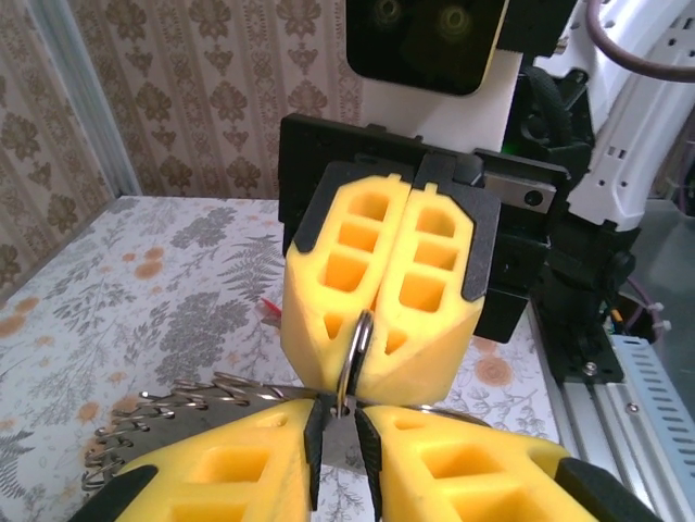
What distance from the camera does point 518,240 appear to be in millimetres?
147

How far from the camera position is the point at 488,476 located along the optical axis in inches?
2.40

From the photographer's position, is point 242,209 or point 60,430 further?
point 242,209

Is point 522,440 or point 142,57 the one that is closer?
point 522,440

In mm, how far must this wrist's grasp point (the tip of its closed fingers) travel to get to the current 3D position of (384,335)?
19

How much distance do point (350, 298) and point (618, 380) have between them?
0.452 meters

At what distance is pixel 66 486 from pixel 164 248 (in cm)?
36.8

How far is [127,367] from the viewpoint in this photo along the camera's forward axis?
48.5 centimetres

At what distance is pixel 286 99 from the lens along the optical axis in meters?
0.714

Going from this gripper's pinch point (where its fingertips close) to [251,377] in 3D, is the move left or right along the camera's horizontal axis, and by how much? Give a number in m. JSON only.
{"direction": "left", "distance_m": 0.112}

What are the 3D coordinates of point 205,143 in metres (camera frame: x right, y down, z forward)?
(-0.272, -0.222, 0.788)

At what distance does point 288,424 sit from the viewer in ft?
0.253

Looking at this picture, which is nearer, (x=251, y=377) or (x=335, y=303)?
(x=335, y=303)

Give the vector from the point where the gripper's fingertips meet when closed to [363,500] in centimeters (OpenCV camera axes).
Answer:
(0.9, 17.1, 26.7)

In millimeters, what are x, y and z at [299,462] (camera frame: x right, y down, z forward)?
(-9, 35, 73)

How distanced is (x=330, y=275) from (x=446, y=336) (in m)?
0.033

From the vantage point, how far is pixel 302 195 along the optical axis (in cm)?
15.9

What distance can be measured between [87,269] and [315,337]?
66.8 cm

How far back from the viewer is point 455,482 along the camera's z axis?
5.9cm

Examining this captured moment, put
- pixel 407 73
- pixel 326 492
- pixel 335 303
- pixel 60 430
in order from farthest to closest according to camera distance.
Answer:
pixel 60 430, pixel 326 492, pixel 407 73, pixel 335 303

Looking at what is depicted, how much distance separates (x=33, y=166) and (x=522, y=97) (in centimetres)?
74.9

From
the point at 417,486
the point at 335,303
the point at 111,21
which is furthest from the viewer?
the point at 111,21

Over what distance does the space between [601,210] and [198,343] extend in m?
0.461

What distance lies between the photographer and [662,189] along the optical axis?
0.710 metres

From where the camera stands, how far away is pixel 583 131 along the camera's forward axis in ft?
0.827

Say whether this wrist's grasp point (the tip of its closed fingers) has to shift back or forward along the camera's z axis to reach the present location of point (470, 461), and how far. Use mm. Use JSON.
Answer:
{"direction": "back", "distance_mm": 22}

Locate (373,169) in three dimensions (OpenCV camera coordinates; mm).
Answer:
(7, -28, 130)
